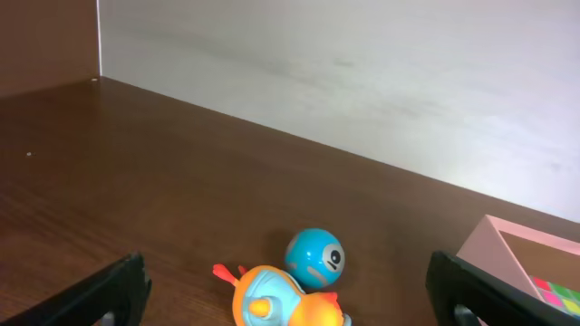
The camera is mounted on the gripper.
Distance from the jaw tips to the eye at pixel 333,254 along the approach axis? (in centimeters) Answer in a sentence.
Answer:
The fingertips would draw level with the eye at pixel 333,254 after a forward move of 14.2 centimeters.
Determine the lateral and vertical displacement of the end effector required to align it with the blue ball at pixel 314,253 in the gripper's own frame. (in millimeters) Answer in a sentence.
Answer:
It's 23 millimeters right and 124 millimeters down in the gripper's frame.
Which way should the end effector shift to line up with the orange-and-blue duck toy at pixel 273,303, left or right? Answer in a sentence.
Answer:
In the photo, the orange-and-blue duck toy at pixel 273,303 is found to the left of the gripper.
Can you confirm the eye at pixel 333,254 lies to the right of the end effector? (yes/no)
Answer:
Yes.
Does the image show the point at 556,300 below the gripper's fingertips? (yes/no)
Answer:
Yes.
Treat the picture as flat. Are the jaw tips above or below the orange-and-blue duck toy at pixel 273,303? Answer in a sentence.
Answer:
In the picture, the jaw tips are above the orange-and-blue duck toy at pixel 273,303.
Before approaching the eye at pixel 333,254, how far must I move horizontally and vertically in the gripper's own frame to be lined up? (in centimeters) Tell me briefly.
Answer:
Go 4.0 centimeters right and 12.7 centimeters down.
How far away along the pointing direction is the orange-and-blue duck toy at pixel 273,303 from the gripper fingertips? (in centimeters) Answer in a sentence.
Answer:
To be level with the orange-and-blue duck toy at pixel 273,303, the gripper must still advance 8.2 centimeters.
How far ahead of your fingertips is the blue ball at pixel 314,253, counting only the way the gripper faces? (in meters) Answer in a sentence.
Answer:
Only counting the approach direction, the blue ball at pixel 314,253 is forward of the fingertip plane by 0.140 meters.
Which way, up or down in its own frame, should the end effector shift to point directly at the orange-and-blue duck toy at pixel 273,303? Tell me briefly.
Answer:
Shift down.
